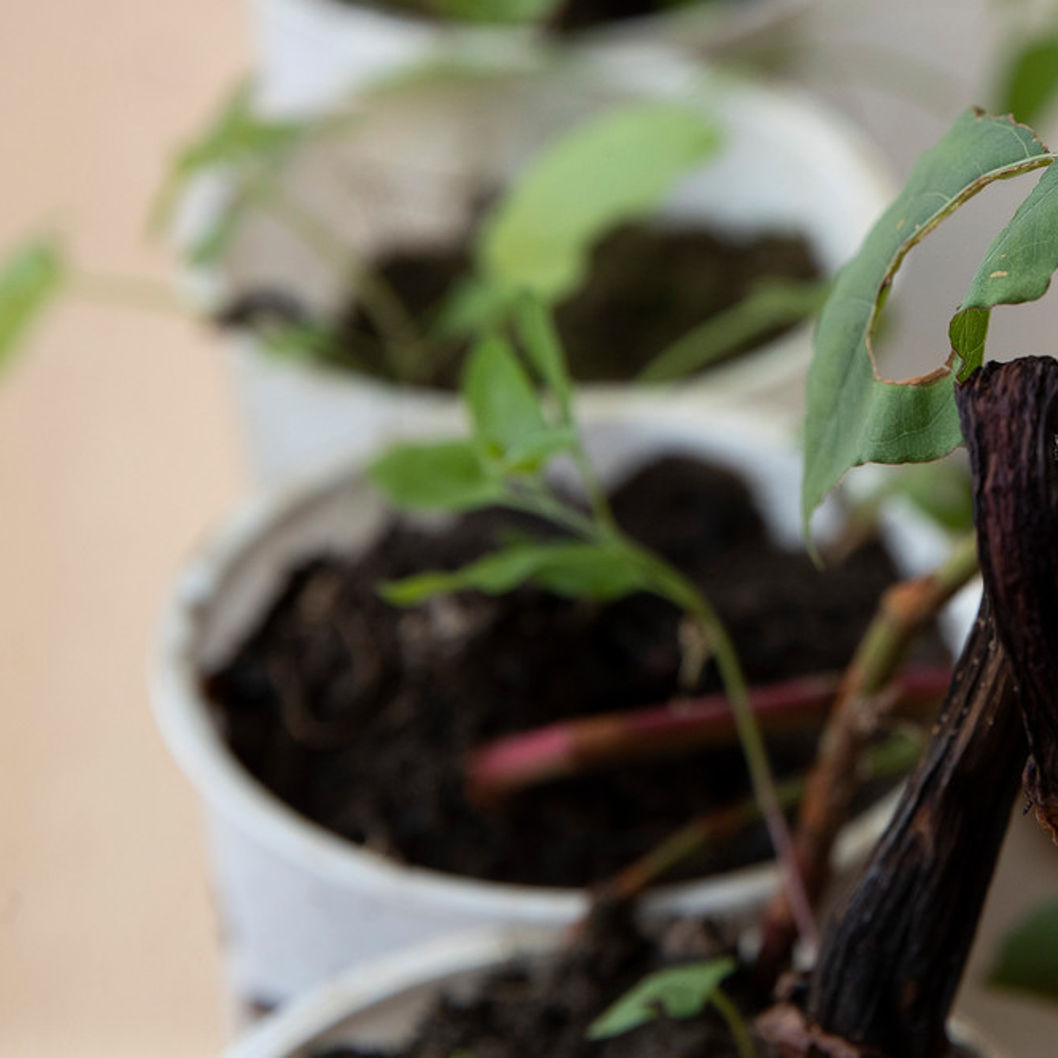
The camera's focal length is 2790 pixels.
The distance between the lens and the brown branch at x=663, y=730 is 10 inches.
Of the white plastic pot at x=362, y=889 and the point at x=43, y=496, the one farther from the camera is the point at x=43, y=496.
The camera sees the point at x=67, y=580 at a depth of 13 inches.
